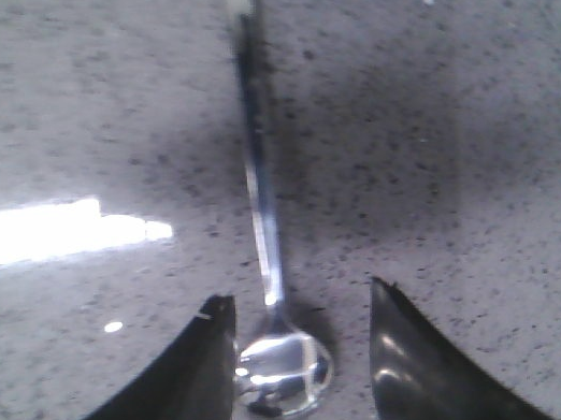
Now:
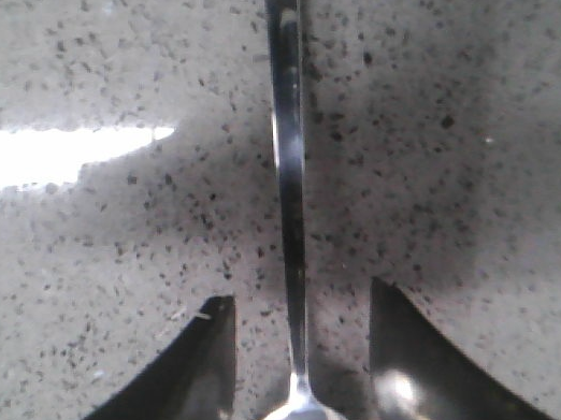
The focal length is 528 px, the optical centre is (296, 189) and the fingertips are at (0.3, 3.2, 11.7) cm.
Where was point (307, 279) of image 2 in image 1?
[276, 232]
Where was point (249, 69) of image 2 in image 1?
[220, 69]
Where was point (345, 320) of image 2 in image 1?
[310, 264]
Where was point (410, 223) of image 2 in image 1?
[353, 180]
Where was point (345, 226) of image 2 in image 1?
[302, 186]
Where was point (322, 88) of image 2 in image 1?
[275, 79]
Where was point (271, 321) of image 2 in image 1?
[250, 270]
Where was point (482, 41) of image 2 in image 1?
[392, 36]
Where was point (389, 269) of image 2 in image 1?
[341, 218]
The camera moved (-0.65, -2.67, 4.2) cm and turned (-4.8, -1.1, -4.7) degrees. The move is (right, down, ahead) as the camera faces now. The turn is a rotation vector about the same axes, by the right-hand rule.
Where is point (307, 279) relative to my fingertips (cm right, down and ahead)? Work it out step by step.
Match in image 1: (276, 232)
Lens distortion: small
With the camera's turn undone = (276, 232) rotated by (4.8, 1.1, 4.7) degrees = (285, 186)
Shift in y = 186 - 279 = -93 px
Pixels from centre = 186 - 189 = -3 px
Depth = (focal length * move down - pixels from centre * move ahead) / shift = (528 * (-2.67) - (-3) * 4.2) / (-93) = (-1409.76 - (-12.6)) / (-93) = -1397.16 / (-93) = 15.0 cm
Right of the camera = (x - centre x) * depth / focal length = (307 - 296) * 15.0 / 528 = 0.3 cm
Down from the camera = (y - centre y) * depth / focal length = (279 - 189) * 15.0 / 528 = 2.6 cm
From the fingertips = (right, down, depth) - fingertips = (0.3, 2.6, 15.0) - (0.3, 3.2, 11.7) = (0.0, -0.6, 3.3) cm
Between the fingers? no
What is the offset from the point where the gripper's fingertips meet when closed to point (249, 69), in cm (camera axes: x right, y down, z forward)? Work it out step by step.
Match in image 1: (220, 69)
Lens distortion: small
With the camera's turn undone = (220, 69) rotated by (4.8, 1.1, 4.7) degrees = (241, 16)
Shift in y = 16 - 69 = -53 px
Pixels from centre = 16 - 189 = -173 px
Depth = (focal length * move down - pixels from centre * move ahead) / shift = (528 * (-2.67) - (-173) * 4.2) / (-53) = (-1409.76 - (-726.6)) / (-53) = -683.16 / (-53) = 12.9 cm
Right of the camera = (x - centre x) * depth / focal length = (249 - 296) * 12.9 / 528 = -1.1 cm
Down from the camera = (y - centre y) * depth / focal length = (69 - 189) * 12.9 / 528 = -2.9 cm
From the fingertips = (right, down, depth) - fingertips = (-1.1, -2.9, 12.9) - (0.3, 3.2, 11.7) = (-1.4, -6.1, 1.2) cm
Between the fingers? no
